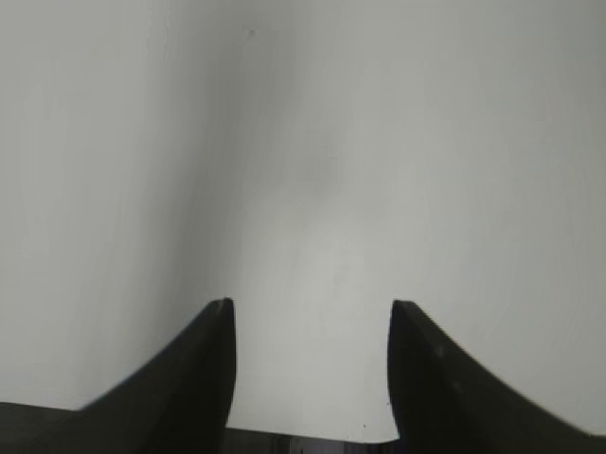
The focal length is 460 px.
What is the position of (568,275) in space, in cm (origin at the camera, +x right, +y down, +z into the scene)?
(17.4, 4.2, 30.8)

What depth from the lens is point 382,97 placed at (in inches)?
11.39

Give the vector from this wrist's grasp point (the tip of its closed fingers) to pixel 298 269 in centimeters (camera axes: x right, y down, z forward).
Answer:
(-0.5, 0.7, 18.7)

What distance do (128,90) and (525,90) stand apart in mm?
244

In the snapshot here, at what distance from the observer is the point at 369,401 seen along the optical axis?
1.063ft

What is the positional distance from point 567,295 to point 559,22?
17.3 centimetres

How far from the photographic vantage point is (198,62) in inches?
11.26

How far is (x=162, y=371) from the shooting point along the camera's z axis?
0.084 meters

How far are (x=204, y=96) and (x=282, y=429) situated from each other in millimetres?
233

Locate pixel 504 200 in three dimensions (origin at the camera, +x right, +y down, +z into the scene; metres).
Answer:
(0.129, -0.006, 0.300)

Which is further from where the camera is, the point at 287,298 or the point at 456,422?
the point at 287,298

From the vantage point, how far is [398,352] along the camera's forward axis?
0.108 m

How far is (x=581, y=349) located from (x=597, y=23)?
21.0 centimetres

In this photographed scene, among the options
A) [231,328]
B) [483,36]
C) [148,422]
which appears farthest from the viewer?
[483,36]

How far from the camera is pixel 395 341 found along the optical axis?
111 millimetres

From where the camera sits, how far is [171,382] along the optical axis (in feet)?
0.261

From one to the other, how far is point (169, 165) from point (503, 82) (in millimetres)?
214

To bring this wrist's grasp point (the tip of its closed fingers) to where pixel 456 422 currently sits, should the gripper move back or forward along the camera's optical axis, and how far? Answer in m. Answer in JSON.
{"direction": "back", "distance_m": 0.048}

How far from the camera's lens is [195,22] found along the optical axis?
0.926ft

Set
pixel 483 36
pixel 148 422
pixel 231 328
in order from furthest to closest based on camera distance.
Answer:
pixel 483 36 → pixel 231 328 → pixel 148 422

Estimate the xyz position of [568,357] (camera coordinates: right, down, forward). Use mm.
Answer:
(179, 99, 318)

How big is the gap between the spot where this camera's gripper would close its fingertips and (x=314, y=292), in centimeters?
19.2

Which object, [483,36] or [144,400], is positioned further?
[483,36]

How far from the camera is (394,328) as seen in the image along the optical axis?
11.2 cm

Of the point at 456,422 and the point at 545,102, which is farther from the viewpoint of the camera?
the point at 545,102

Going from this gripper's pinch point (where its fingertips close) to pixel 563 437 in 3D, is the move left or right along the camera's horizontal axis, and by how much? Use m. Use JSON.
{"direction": "right", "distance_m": 0.034}
